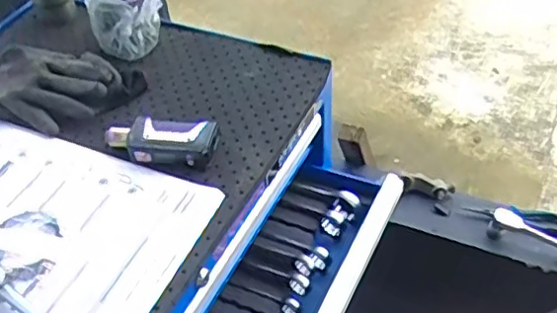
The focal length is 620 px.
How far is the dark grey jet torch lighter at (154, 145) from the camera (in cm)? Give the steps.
Edge pixels: (104, 137), (216, 145)
Real size ≈ 12.4 cm
Apparent size = √((216 - 104)² + (145 - 137)²) = 112 px
Distance = focal length × real size / apparent size = 620 × 12.4 / 112 = 68.6 cm
